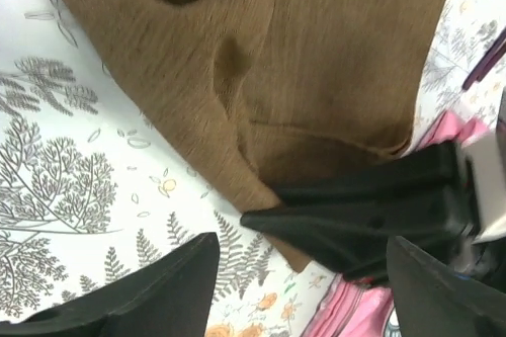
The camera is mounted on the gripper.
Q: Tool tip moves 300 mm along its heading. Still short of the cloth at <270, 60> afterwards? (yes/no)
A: No
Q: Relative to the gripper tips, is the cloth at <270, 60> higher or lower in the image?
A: Higher
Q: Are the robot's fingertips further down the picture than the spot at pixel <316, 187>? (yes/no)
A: Yes
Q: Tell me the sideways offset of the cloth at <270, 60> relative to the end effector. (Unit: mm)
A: 18 mm to the left
